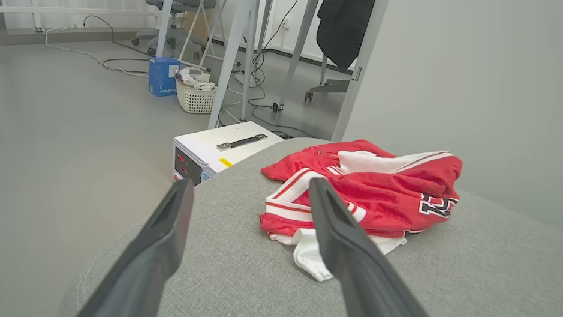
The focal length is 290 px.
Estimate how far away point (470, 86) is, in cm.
58.6
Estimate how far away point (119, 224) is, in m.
0.802
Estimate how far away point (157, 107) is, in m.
1.557
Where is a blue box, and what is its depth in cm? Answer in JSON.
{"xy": [163, 65], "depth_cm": 154.9}
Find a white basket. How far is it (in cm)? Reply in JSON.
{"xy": [195, 98], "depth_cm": 145.2}
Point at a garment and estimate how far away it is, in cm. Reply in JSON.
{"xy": [395, 188], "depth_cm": 31.4}
